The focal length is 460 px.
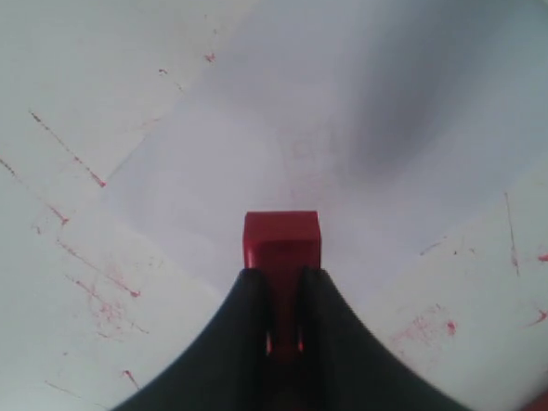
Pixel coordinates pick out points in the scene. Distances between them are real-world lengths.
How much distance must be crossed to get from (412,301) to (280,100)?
0.091 metres

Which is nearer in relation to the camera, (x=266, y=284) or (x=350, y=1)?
(x=266, y=284)

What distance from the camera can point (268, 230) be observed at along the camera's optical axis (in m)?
0.118

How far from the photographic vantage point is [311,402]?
4.01 inches

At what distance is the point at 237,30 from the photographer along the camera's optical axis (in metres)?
0.150

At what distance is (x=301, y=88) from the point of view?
15.5cm

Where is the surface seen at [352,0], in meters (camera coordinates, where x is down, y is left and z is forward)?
(-0.066, -0.025, 0.145)

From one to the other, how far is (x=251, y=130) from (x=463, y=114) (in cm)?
7.2

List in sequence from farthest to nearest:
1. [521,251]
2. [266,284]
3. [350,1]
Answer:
[521,251]
[350,1]
[266,284]

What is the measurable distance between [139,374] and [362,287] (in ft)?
0.326

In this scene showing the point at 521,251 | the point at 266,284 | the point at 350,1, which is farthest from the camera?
the point at 521,251

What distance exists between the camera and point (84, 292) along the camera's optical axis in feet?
0.608

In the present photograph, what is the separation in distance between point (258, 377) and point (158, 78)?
0.348ft

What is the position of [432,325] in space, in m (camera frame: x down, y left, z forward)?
(0.046, -0.061, 0.179)

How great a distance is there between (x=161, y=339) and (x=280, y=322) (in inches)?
3.71

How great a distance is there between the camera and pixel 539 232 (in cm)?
16.5

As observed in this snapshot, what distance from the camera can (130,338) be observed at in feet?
0.625

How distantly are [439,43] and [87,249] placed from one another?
14.8 centimetres

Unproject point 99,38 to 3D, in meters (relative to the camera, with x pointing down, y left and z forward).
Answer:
(-0.057, 0.059, 0.154)

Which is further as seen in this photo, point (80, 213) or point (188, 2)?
point (80, 213)

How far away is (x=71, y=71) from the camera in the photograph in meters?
0.158

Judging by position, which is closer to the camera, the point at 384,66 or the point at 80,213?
the point at 384,66

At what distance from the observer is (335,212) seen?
0.168 m
